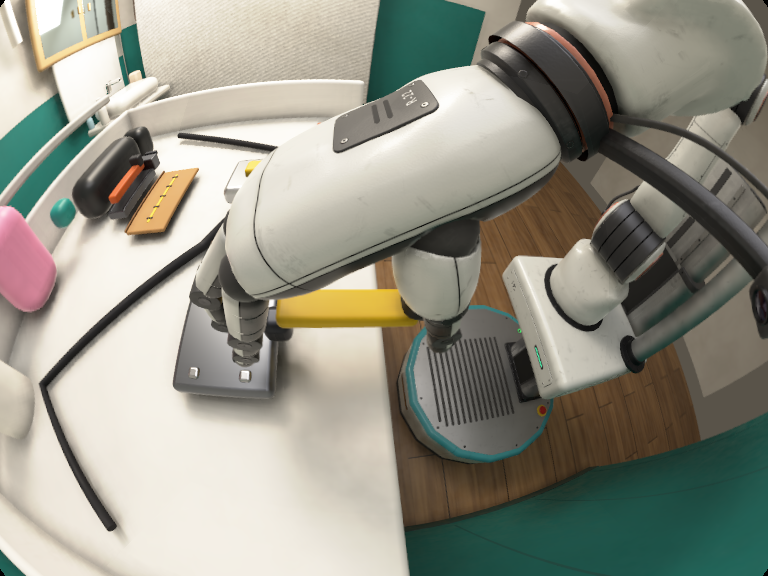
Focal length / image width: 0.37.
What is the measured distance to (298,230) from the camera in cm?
8.7

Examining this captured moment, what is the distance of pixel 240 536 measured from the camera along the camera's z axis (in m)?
0.183

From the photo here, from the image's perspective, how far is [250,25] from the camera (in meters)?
1.133

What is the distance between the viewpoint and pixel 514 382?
3.183ft

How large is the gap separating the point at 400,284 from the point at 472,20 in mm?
2366

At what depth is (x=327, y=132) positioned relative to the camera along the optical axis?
10.2 centimetres

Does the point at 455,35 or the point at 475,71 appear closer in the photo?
the point at 475,71

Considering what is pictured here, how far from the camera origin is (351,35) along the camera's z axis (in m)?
1.326

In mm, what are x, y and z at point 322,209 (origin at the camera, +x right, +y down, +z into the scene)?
(-19, -24, 85)

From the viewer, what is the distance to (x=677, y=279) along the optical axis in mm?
367

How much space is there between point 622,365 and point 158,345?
2.606 feet

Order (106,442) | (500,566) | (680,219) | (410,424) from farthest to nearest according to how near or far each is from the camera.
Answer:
(410,424) > (500,566) > (680,219) > (106,442)

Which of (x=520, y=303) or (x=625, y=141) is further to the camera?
(x=520, y=303)

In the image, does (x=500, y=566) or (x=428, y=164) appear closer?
(x=428, y=164)

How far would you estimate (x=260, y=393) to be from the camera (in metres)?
0.248

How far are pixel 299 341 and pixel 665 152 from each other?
3.438 m

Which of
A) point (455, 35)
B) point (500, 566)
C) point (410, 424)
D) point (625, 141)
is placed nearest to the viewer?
point (625, 141)

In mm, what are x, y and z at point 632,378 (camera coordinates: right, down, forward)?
(1626, 592, 1312)

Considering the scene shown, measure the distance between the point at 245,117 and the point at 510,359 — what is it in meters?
1.206

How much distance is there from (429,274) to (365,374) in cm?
23.2

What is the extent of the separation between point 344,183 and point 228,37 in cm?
217.2

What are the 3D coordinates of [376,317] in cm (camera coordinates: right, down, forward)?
(-0.7, 2.6, 24.8)

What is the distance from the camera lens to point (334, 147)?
91 millimetres
